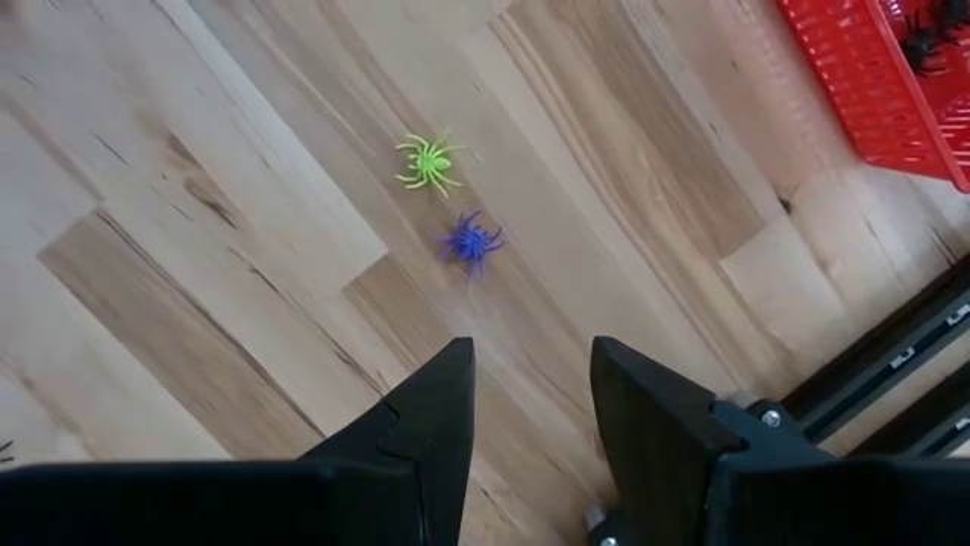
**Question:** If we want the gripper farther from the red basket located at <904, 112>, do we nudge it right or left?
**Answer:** Left

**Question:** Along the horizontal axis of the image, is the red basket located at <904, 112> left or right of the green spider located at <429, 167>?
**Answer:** Right

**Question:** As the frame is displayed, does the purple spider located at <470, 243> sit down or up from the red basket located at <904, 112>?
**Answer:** Down

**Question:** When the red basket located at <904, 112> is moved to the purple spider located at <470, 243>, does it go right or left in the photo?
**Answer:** Left

